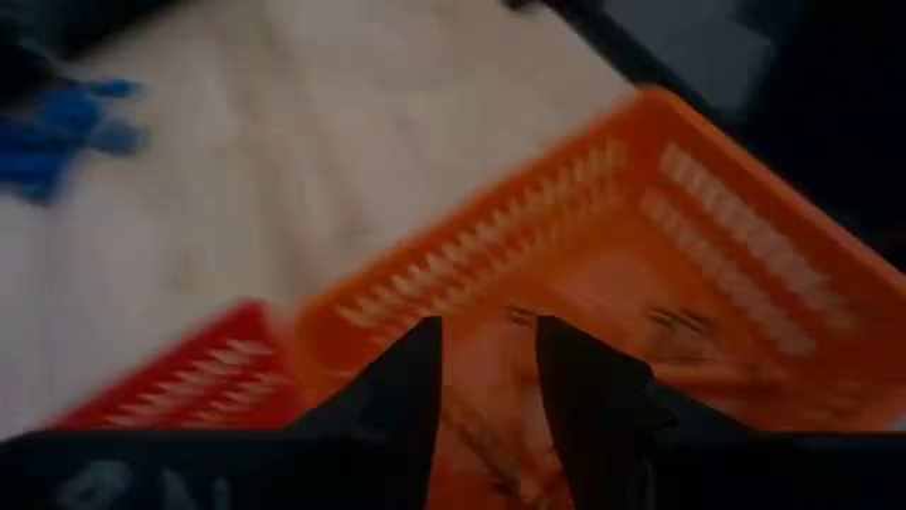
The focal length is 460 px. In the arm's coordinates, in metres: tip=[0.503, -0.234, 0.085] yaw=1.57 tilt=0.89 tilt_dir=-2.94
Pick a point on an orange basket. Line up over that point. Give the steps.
Orange basket: at (736, 269)
Going straight down, the gripper lands at: (530, 404)
Offset right in the picture: about 0.077 m
Offset up in the picture: about 0.037 m
Picture right, in the arm's axes = (cos(yaw), sin(yaw)) = (cos(1.57), sin(1.57)) = (0.001, 1.000)
Picture up, in the arm's axes = (-sin(yaw), cos(yaw)) = (-1.000, 0.001)
Move = offset right * picture right + offset up * picture up = 0.077 * (0.001, 1.000) + 0.037 * (-1.000, 0.001) = (-0.037, 0.077) m
Target = tip + move = (0.503, -0.234) + (-0.037, 0.077) = (0.466, -0.157) m
Length of the move = sqrt((-0.037)^2 + 0.077^2) = 0.085 m
Lined up already (within 0.02 m)? 0.085 >= 0.02, so no
